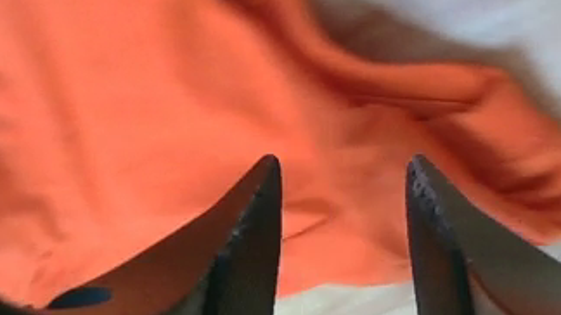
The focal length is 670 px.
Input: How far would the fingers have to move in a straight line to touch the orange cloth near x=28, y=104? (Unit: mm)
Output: Something like 158mm.
